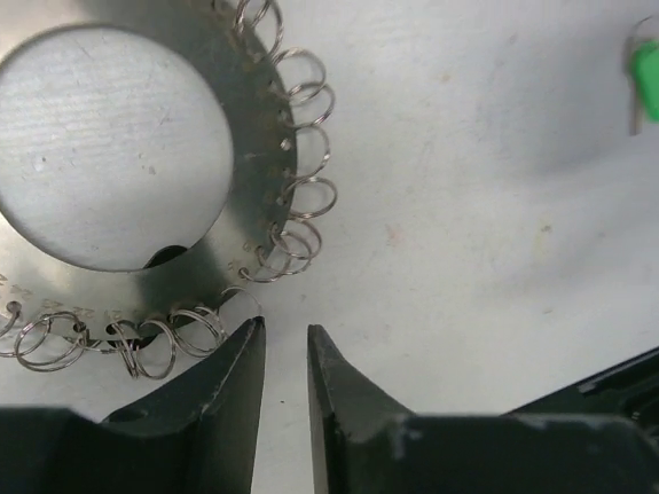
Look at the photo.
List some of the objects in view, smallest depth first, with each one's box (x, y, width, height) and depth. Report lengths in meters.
1. metal key ring: [236, 0, 48, 63]; 0.171 m
2. metal key ring: [14, 312, 71, 61]; 0.174 m
3. metal key ring: [110, 321, 31, 58]; 0.182 m
4. metal key ring: [272, 47, 55, 60]; 0.185 m
5. metal key ring: [172, 309, 50, 50]; 0.192 m
6. metal key ring: [270, 220, 53, 40]; 0.193 m

